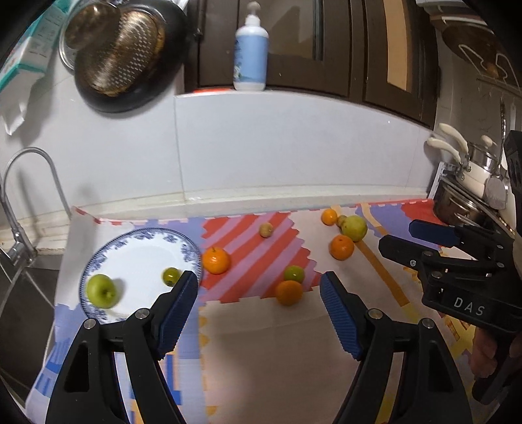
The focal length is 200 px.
Prompt: If this shot were printed on clear film and looked at from the front, would the green apple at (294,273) appear on the right or left of the orange at (214,259)?
Response: right

Prompt: Ignoring the half of the frame that the green fruit at (102,293) is in, which half remains to look at, right or left?
Response: right

Prompt: In a horizontally mirrored copy of this shot, the green apple sits on which side of the orange at (214,259), left or right?
Response: left

